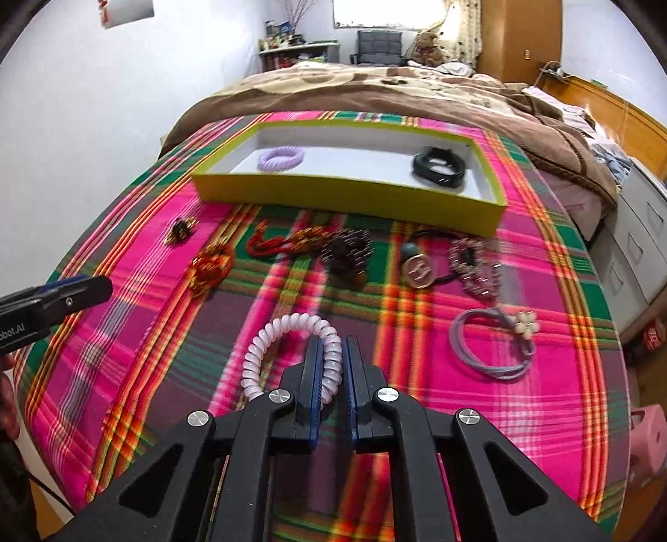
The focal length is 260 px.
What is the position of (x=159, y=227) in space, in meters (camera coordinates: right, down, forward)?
(-0.174, -0.045, 0.219)

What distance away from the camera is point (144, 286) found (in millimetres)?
170

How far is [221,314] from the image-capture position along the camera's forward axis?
0.152 meters

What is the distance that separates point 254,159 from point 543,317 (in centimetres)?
33.3

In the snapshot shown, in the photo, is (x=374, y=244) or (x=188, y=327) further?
(x=374, y=244)

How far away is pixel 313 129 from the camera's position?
0.982ft

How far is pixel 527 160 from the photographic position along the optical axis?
0.975 ft

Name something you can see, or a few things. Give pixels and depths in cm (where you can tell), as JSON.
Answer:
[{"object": "purple spiral tie", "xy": [280, 157]}, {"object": "round pendant tie", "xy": [418, 264]}, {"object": "red-gold knot", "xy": [209, 266], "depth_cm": 16.7}, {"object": "pale pink spiral hair tie", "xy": [284, 326]}, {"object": "black band", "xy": [439, 168]}, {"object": "lavender flower tie", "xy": [495, 341]}]

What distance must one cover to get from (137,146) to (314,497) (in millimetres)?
1753

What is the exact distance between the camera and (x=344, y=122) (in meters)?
0.287

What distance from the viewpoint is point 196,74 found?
52.20 inches

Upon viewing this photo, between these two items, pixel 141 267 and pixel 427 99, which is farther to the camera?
pixel 427 99

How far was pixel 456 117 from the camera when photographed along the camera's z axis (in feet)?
2.003

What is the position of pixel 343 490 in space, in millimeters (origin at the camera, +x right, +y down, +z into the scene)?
(5, 96, 86)

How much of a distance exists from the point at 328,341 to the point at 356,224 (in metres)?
0.107

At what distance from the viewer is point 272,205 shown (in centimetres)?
22.3

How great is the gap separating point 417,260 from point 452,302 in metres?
0.034

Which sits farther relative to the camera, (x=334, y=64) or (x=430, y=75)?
(x=334, y=64)
